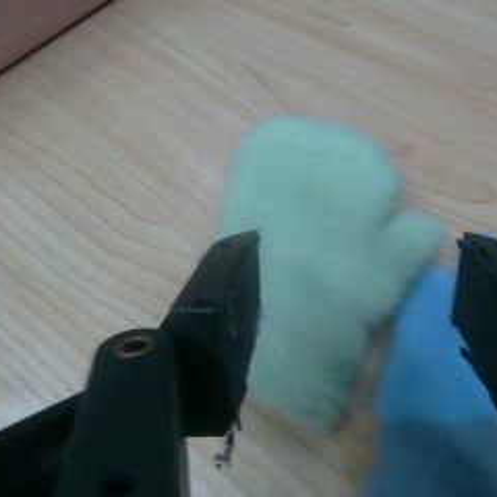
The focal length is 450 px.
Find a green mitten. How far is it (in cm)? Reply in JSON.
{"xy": [348, 245], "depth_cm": 15.9}
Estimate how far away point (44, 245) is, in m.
0.185
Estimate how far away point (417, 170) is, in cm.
19.8
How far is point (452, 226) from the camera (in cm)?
18.5
